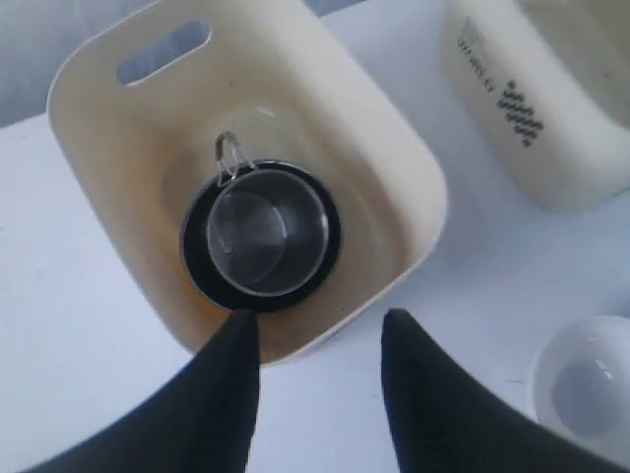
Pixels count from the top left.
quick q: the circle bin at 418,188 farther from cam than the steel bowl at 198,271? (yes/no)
No.
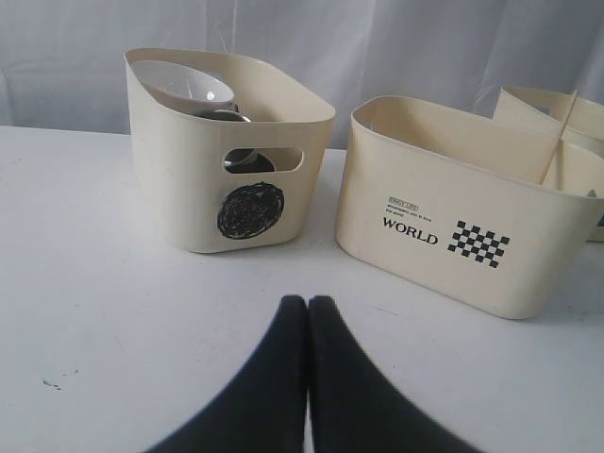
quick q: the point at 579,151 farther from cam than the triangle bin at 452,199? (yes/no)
Yes.
